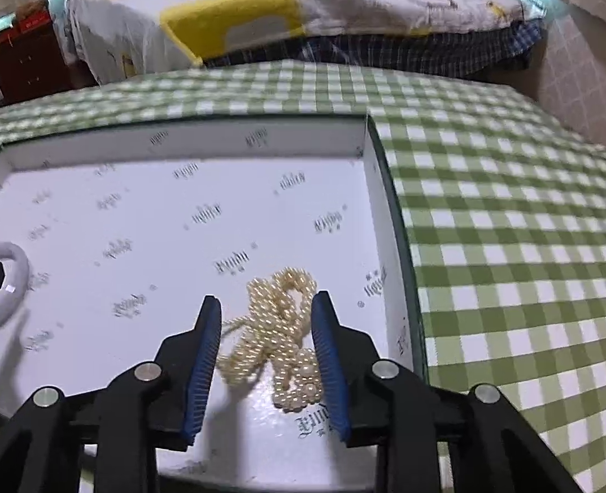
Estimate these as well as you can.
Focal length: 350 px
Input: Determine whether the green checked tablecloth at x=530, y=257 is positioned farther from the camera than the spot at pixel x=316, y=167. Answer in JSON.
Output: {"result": false}
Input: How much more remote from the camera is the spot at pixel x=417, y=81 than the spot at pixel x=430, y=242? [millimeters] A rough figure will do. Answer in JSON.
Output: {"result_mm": 183}
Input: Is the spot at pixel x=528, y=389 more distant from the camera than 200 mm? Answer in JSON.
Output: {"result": false}
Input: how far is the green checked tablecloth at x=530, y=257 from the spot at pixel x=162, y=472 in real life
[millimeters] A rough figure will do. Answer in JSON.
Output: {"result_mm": 224}
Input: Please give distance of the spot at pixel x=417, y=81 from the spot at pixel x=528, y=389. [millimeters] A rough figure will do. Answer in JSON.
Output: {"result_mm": 362}
